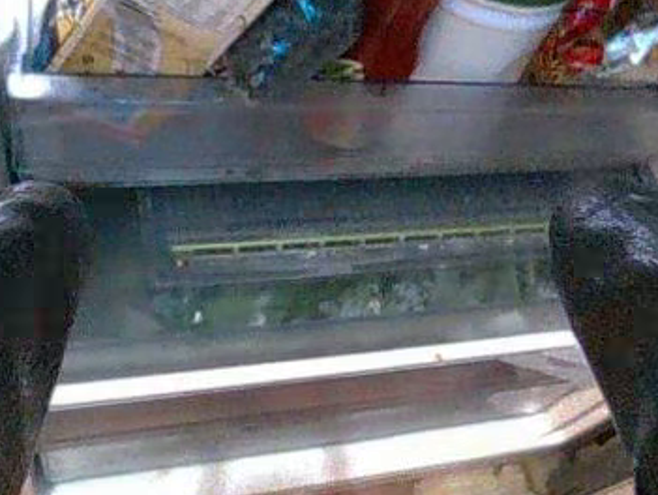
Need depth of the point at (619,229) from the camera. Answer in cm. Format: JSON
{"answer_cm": 9.1}
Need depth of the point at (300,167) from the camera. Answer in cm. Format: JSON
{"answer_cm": 47.0}
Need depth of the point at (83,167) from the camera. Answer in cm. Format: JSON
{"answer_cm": 42.0}
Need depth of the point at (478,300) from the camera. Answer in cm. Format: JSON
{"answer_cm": 50.1}
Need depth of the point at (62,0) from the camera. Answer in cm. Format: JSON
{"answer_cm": 35.5}
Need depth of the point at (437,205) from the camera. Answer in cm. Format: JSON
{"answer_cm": 51.8}
